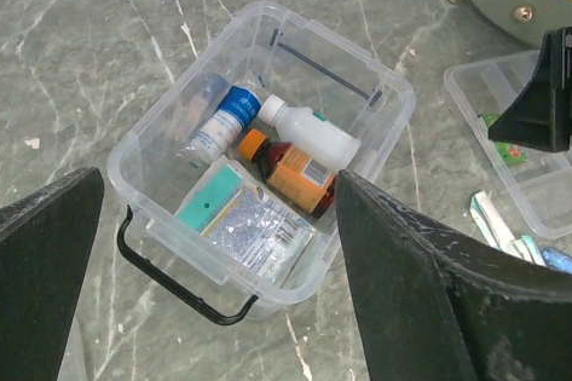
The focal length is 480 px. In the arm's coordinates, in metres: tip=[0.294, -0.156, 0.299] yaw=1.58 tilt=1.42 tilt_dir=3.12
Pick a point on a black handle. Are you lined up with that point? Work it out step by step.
Black handle: pixel (203, 305)
Going straight down, the gripper lands at: (184, 323)
Offset right in the picture ≈ 0.010 m
Offset up in the picture ≈ 0.003 m
Picture right, in the arm's axes = (cos(yaw), sin(yaw)) = (cos(1.58), sin(1.58)) = (-0.009, 1.000)
Picture up, in the arm's axes = (-sin(yaw), cos(yaw)) = (-1.000, -0.009)
Move = offset right × picture right + offset up × picture up = 0.010 × (-0.009, 1.000) + 0.003 × (-1.000, -0.009) = (-0.003, 0.010) m
Target = tip + move = (0.294, -0.156) + (-0.003, 0.010) = (0.291, -0.146) m
Length of the move = √((-0.003)² + 0.010²) = 0.010 m
Lined up (within 0.02 m)? 0.010 < 0.02, so yes
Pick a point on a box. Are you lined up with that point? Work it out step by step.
Box: pixel (270, 47)
Going straight down, the gripper lands at: (184, 323)
Offset right in the picture ≈ 0.061 m
Offset up in the picture ≈ 0.235 m
Picture right, in the arm's axes = (cos(yaw), sin(yaw)) = (cos(1.58), sin(1.58)) = (-0.009, 1.000)
Picture up, in the arm's axes = (-sin(yaw), cos(yaw)) = (-1.000, -0.009)
Move = offset right × picture right + offset up × picture up = 0.061 × (-0.009, 1.000) + 0.235 × (-1.000, -0.009) = (-0.236, 0.059) m
Target = tip + move = (0.294, -0.156) + (-0.236, 0.059) = (0.058, -0.097) m
Length of the move = √((-0.236)² + 0.059²) = 0.243 m
Lined up (within 0.02 m)? 0.243 ≥ 0.02, so no
